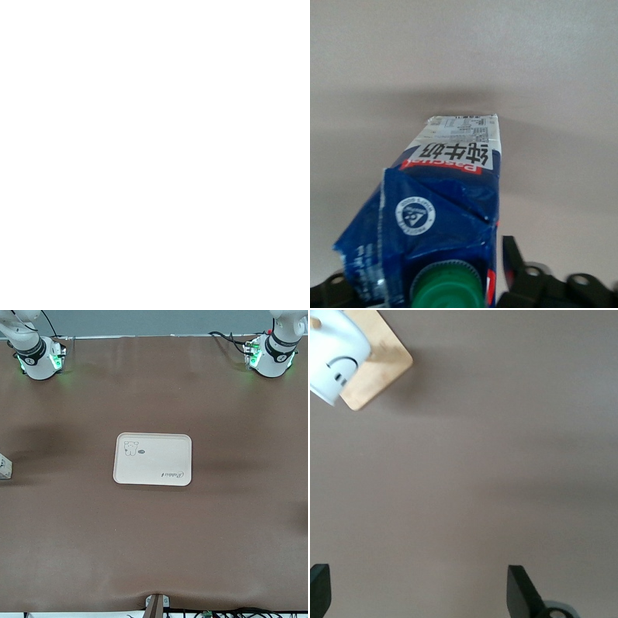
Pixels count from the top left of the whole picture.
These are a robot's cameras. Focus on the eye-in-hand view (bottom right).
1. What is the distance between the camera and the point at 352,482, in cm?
~63.0 cm.
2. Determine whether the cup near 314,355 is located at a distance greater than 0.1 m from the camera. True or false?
True.
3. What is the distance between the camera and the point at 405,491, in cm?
~63.0 cm.
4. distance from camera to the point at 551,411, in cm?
~59.4 cm.
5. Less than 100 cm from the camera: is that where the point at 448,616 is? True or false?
True.
